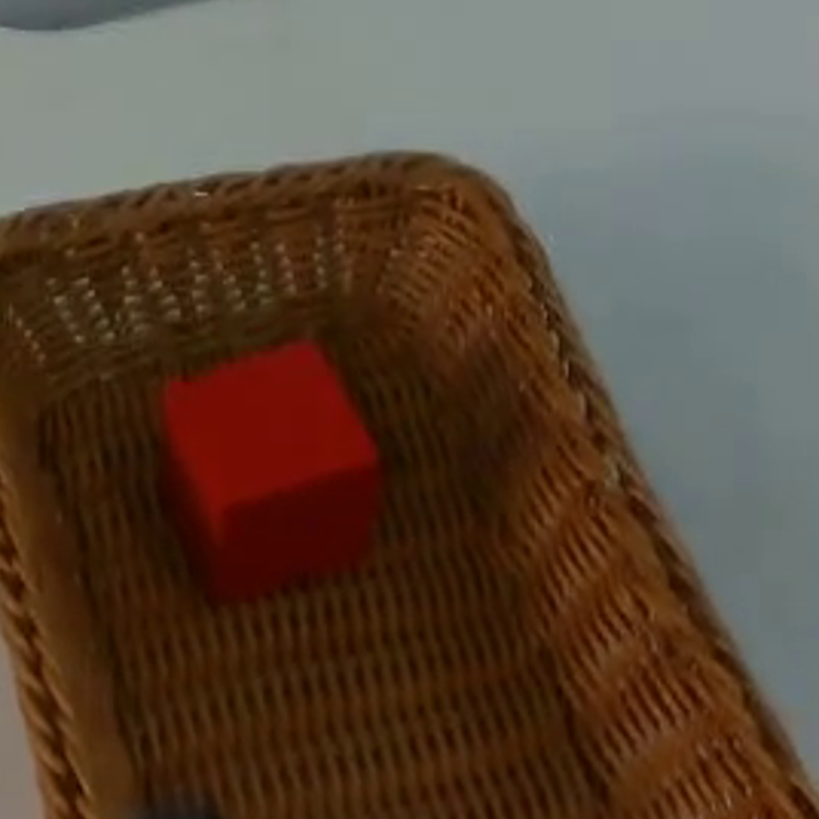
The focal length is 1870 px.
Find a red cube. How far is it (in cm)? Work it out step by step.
Pixel: (270, 456)
Edges: (238, 362), (302, 578)
Apparent span = sqrt((302 - 238)^2 + (578 - 362)^2) = 225 px
Actual span: about 6.6 cm
Depth = focal length * actual span / apparent span = 1870 * 6.6 / 225 = 54.9 cm
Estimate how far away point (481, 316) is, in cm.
58.1
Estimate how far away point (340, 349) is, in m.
0.610
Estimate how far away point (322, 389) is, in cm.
53.1
